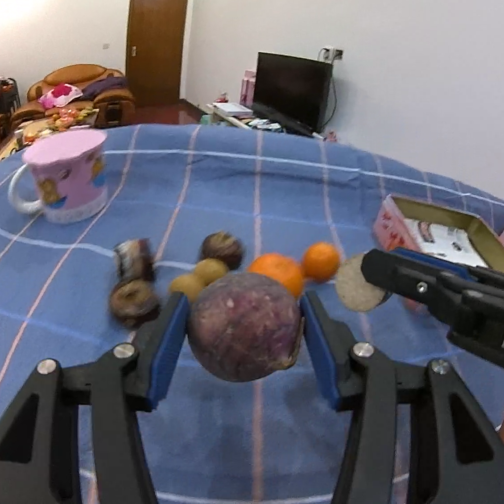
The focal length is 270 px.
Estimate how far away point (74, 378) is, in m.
0.06
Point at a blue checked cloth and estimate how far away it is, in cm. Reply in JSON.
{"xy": [29, 303], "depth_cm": 16.6}
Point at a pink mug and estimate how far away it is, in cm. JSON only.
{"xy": [67, 175], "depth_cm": 23.0}
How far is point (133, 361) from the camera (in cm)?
7.0
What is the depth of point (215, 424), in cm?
13.0
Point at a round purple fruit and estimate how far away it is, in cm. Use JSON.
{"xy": [244, 328], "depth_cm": 9.5}
